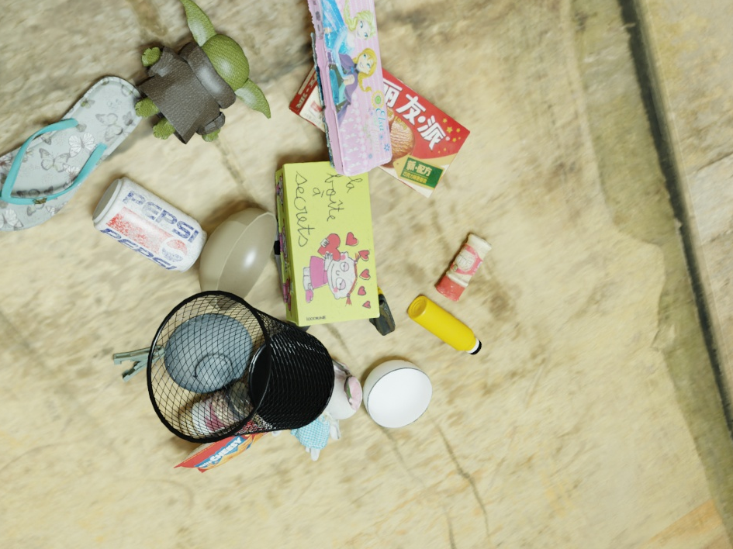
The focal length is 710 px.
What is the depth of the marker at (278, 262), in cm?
105.5
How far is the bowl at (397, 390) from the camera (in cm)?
117.0
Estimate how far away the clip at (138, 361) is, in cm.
104.7
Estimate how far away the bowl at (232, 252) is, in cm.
97.6
